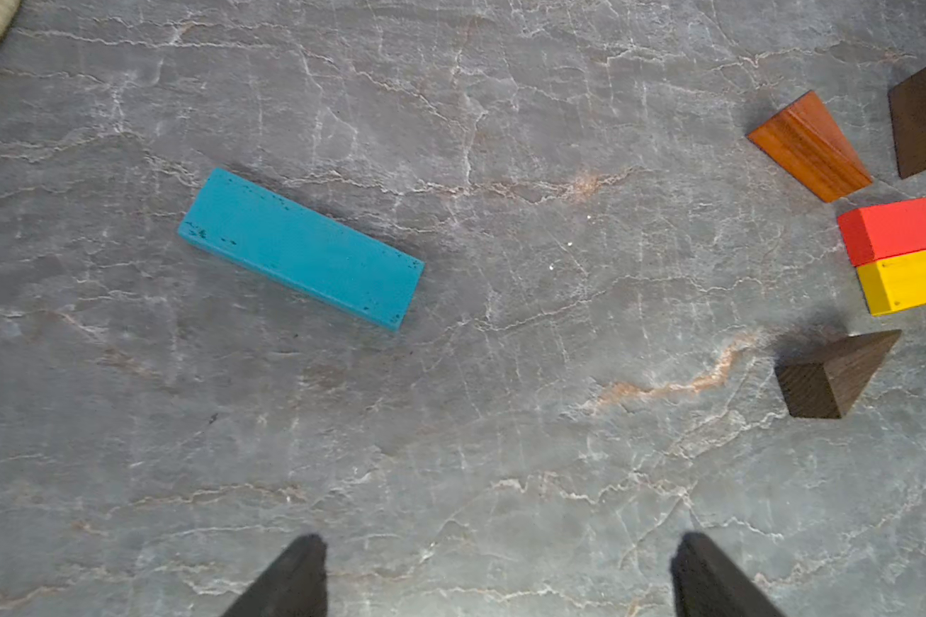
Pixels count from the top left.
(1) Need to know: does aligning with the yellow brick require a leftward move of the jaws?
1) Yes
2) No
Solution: 2)
